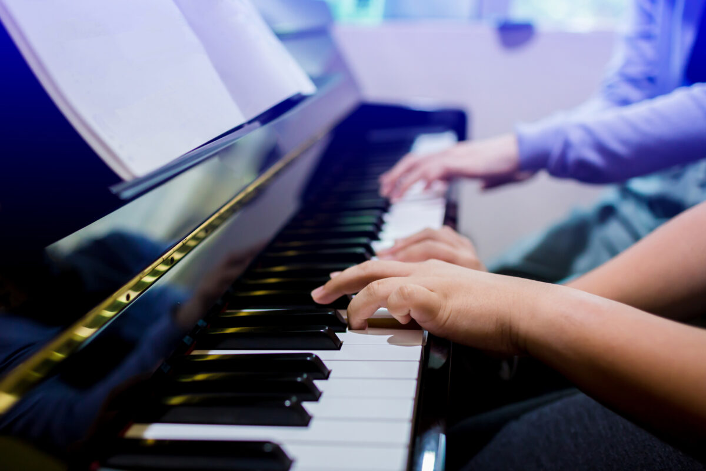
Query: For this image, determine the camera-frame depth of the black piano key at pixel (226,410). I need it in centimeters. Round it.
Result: 31 centimeters
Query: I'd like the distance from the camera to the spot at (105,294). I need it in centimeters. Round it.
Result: 33 centimeters
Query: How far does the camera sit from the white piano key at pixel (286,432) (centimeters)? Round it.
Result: 30 centimeters
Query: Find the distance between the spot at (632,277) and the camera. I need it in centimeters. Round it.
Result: 41 centimeters
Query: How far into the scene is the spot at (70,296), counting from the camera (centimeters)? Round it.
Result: 32 centimeters
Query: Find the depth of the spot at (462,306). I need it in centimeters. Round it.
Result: 36 centimeters
